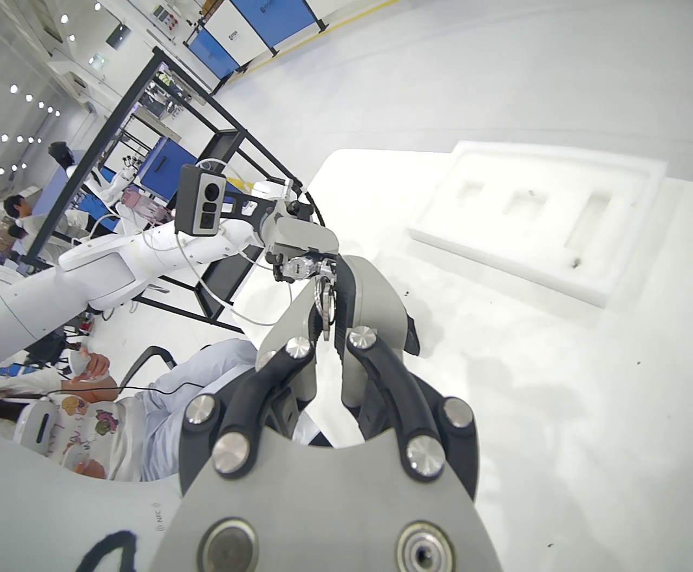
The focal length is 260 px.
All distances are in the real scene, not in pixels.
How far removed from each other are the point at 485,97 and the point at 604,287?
54.35 inches

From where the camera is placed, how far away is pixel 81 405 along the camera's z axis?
66.3 cm

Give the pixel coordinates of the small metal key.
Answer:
(325, 305)

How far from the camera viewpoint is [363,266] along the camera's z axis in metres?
0.114

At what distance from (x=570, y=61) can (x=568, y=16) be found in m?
0.383

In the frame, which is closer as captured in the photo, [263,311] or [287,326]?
[287,326]

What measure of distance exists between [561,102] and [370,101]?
1.164 metres

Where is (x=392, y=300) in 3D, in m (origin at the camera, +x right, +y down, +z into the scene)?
(0.021, 0.010, 0.100)

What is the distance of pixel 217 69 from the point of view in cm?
419.9

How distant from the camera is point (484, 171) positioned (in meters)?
0.433

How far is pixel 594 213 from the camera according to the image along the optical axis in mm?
320

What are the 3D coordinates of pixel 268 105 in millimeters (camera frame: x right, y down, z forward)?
(-786, -1936, 2895)

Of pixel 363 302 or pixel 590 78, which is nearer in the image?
pixel 363 302

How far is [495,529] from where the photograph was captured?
277mm

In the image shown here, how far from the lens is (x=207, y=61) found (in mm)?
4114

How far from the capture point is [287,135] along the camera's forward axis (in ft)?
7.497

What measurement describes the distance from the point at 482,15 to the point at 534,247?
2.063m

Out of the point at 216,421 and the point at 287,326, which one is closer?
the point at 216,421
